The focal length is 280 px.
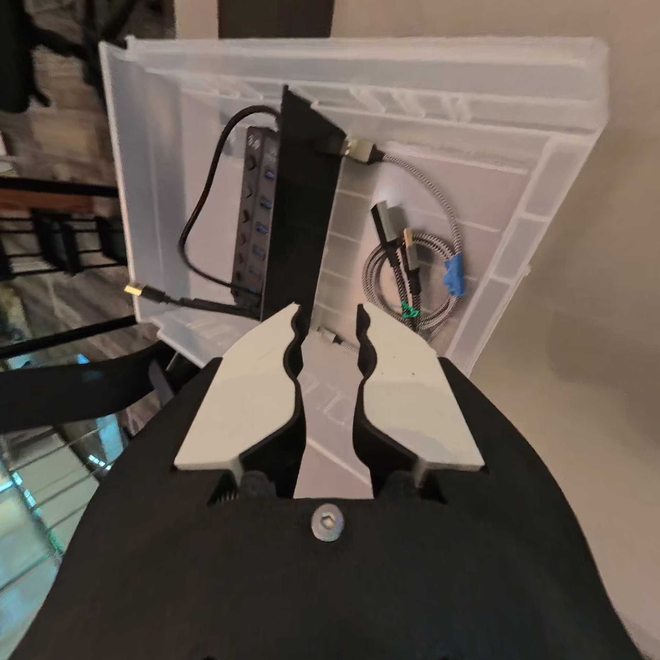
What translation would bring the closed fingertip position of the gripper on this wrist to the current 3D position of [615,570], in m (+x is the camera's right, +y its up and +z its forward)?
(0.218, -0.195, 0.069)

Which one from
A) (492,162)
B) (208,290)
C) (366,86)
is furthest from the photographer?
(208,290)

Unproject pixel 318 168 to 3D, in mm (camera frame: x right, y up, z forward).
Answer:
(-8, 119, 204)

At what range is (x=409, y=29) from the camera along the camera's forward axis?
0.582ft

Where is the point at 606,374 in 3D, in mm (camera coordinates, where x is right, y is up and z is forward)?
(178, -29, 179)

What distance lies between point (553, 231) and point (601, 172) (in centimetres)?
3.4

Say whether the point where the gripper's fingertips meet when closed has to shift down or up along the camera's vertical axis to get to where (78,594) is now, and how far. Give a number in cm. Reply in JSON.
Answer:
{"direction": "down", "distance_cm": 5.3}

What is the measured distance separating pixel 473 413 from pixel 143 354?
3.412 ft

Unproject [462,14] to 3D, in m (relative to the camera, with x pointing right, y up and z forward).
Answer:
(0.078, 0.185, 0.162)

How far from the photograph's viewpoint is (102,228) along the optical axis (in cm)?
174.4

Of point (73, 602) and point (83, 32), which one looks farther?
point (83, 32)

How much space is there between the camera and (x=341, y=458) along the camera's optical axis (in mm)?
185

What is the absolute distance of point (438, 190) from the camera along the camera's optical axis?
0.645 feet

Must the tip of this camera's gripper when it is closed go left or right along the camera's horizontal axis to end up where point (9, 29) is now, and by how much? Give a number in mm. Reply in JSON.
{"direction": "left", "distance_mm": 991}

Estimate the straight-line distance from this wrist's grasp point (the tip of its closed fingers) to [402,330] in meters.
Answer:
0.047

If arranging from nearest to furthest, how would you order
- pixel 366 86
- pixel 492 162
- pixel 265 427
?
1. pixel 265 427
2. pixel 366 86
3. pixel 492 162

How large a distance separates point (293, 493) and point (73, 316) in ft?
12.199

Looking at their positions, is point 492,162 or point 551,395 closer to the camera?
point 492,162

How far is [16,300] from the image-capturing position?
12.691ft

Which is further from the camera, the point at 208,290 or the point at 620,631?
the point at 208,290

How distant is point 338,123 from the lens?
7.53 inches

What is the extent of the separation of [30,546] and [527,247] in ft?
19.314

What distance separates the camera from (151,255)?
0.863 feet

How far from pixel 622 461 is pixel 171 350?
111.7 cm

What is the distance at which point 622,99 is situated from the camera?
14.1 centimetres

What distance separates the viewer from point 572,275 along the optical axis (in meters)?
0.173

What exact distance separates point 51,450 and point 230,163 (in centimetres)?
613.9
